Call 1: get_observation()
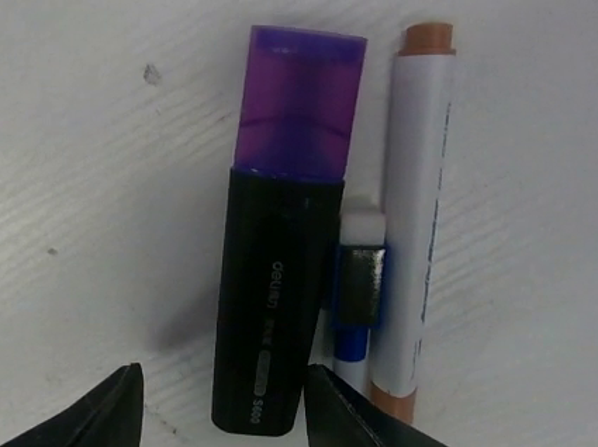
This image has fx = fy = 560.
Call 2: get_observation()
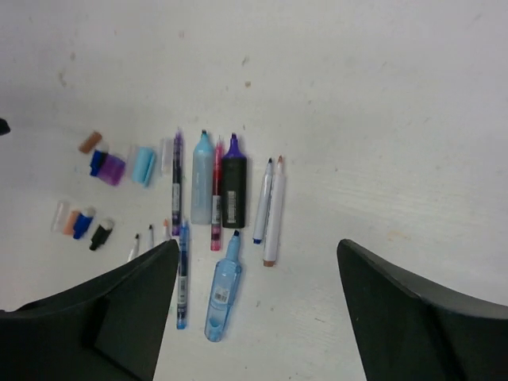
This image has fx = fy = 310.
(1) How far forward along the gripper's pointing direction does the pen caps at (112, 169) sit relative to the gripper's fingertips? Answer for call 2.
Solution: Looks like 176mm.
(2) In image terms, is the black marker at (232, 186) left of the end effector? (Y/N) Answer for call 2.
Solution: Y
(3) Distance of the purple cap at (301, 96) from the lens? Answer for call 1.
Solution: It's about 122mm away.
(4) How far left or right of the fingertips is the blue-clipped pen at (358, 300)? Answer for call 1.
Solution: Maybe 34mm to the right.
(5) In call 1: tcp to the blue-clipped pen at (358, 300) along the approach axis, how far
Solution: That'd be 5mm.
